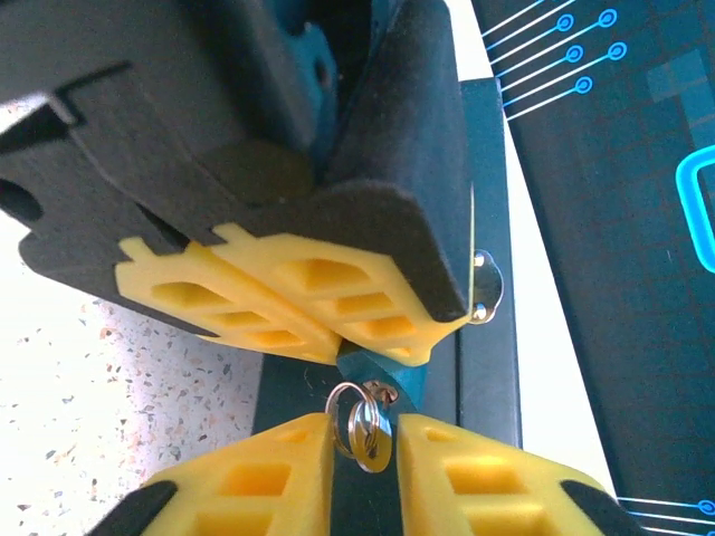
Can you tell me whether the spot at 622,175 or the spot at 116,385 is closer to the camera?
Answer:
the spot at 116,385
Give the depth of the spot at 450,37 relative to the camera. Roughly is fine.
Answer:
about 7 centimeters
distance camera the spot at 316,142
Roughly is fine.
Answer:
about 4 centimeters
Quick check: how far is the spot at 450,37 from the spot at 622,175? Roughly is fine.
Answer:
about 51 centimeters
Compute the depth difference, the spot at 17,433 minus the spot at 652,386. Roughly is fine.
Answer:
about -37 centimeters
